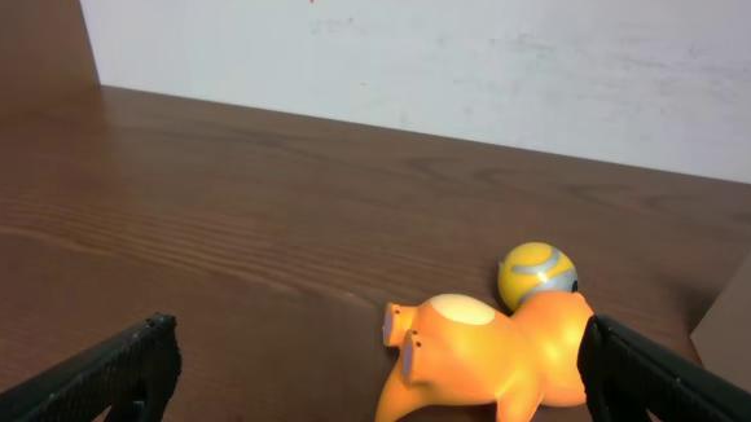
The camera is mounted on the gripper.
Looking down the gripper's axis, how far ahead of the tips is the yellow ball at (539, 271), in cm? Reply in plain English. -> Moving straight along its axis, the tool tip reaches the level of the yellow ball at (539, 271) after 17.3 cm.
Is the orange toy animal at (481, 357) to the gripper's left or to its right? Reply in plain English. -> Relative to the end effector, the orange toy animal at (481, 357) falls on the right.
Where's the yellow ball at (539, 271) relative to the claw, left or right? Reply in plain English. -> Horizontally, the yellow ball at (539, 271) is offset from the gripper to the right.
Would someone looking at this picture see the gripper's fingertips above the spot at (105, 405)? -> Yes.
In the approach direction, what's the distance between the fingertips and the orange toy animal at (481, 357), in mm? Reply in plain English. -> Counting only the direction the gripper points, the orange toy animal at (481, 357) is ahead of the jaw tips by 88 mm.
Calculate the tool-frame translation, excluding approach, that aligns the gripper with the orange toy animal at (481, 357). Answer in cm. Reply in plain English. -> Aligning the claw with the orange toy animal at (481, 357) in the gripper frame takes 5.7 cm right and 10.4 cm down.
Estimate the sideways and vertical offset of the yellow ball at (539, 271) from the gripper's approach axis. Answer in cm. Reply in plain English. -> The in-plane displacement from the gripper axis to the yellow ball at (539, 271) amounts to 11.9 cm right and 11.2 cm down.
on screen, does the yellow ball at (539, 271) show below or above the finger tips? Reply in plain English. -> The yellow ball at (539, 271) appears above the finger tips in the photo.
